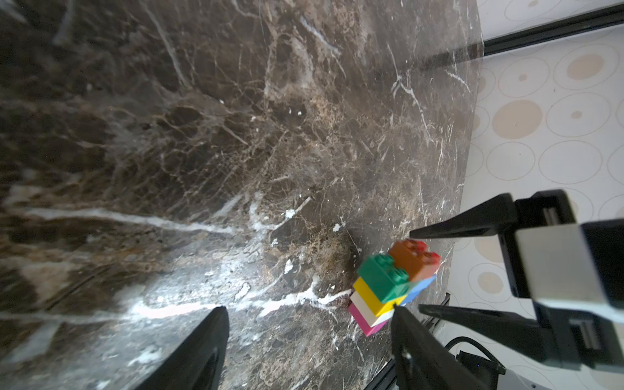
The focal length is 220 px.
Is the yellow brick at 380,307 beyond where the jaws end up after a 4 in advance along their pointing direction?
no
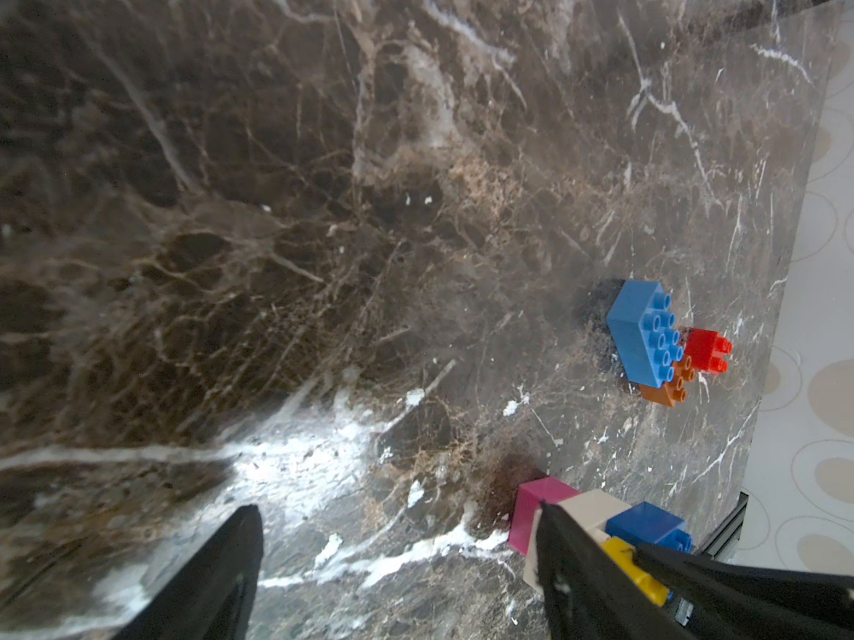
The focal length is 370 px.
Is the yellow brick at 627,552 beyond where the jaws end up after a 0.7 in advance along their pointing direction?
yes
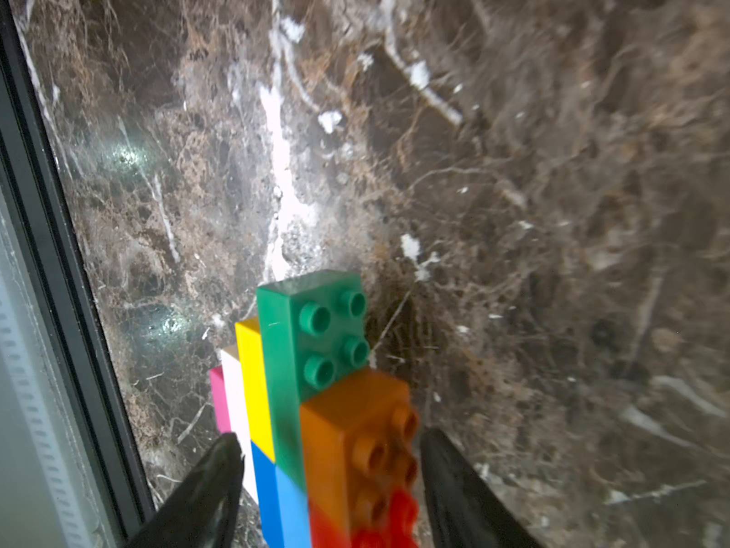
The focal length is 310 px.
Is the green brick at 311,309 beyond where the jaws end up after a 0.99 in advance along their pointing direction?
no
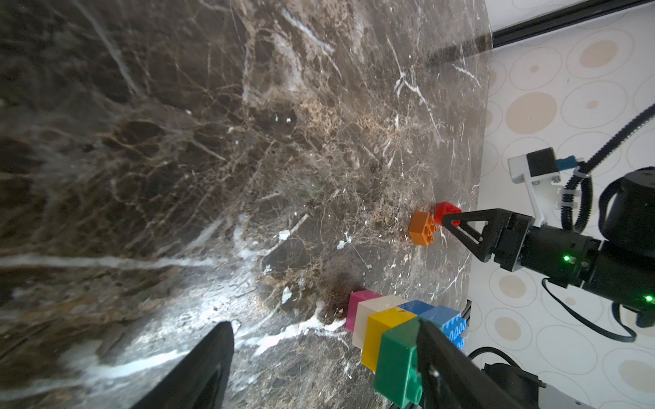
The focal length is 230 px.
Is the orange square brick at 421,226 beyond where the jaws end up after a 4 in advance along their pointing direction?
yes
